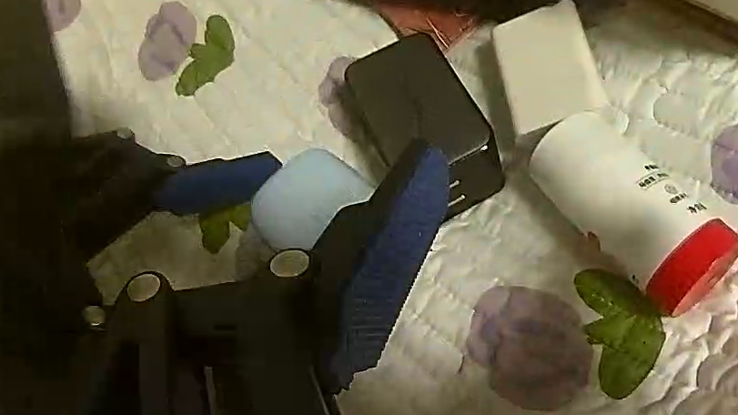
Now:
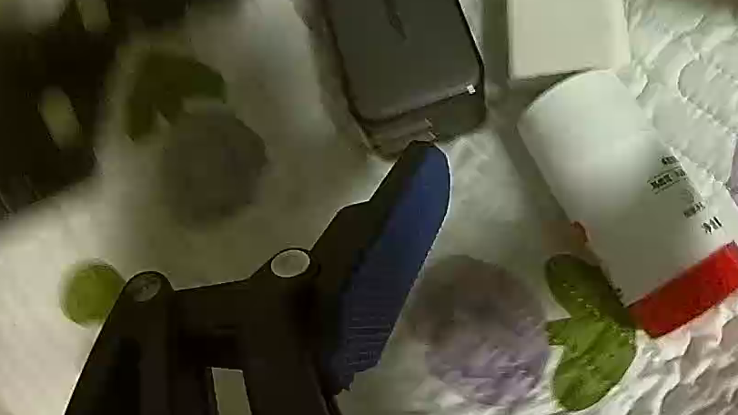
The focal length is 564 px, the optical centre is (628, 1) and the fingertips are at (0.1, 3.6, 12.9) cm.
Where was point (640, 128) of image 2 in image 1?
[624, 149]
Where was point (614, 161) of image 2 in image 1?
[606, 175]
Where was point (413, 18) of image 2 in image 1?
[429, 104]
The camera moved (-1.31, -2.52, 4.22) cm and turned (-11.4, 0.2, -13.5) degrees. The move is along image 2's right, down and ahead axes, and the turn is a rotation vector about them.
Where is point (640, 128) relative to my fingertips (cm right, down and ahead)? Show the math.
In image 1: (624, 149)
Lens distortion: small
Corrected for the turn = (624, 149) rotated by (11.4, -0.2, 13.5) degrees = (602, 30)
Parallax in y = 30 - 128 = -98 px
Pixels from centre = 30 - 1 = 29 px
Depth = (focal length * move down - pixels from centre * move ahead) / parallax = (564 * (-2.52) - 29 * 4.22) / (-98) = (-1421.28 - 122.38) / (-98) = -1543.66 / (-98) = 15.8 cm
Right of the camera = (x - centre x) * depth / focal length = (640 - 628) * 15.8 / 564 = 0.3 cm
Down from the camera = (y - centre y) * depth / focal length = (128 - 1) * 15.8 / 564 = 3.6 cm
From the fingertips = (right, down, depth) - fingertips = (0.3, 3.6, 15.8) - (0.1, 3.6, 12.9) = (0.2, 0.0, 2.9) cm
Between the fingers? no
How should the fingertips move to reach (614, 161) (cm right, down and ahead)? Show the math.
In image 1: (606, 175)
Lens distortion: small
Corrected for the turn = (606, 175) rotated by (11.4, -0.2, 13.5) degrees = (579, 49)
Parallax in y = 49 - 161 = -112 px
Pixels from centre = 49 - 1 = 48 px
Depth = (focal length * move down - pixels from centre * move ahead) / parallax = (564 * (-2.52) - 48 * 4.22) / (-112) = (-1421.28 - 202.56) / (-112) = -1623.84 / (-112) = 14.5 cm
Right of the camera = (x - centre x) * depth / focal length = (614 - 628) * 14.5 / 564 = -0.4 cm
Down from the camera = (y - centre y) * depth / focal length = (161 - 1) * 14.5 / 564 = 4.1 cm
From the fingertips = (right, down, depth) - fingertips = (-0.4, 4.1, 14.5) - (0.1, 3.6, 12.9) = (-0.5, 0.5, 1.6) cm
Between the fingers? maybe
